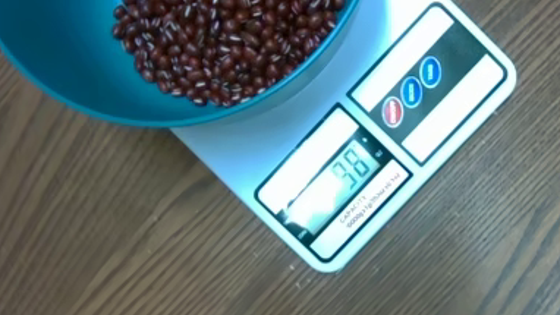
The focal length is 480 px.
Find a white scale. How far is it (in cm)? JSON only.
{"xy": [326, 158], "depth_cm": 25.4}
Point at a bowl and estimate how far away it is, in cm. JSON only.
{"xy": [46, 0], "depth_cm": 21.5}
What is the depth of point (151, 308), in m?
0.282
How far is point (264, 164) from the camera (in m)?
0.256
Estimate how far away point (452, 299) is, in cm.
26.6
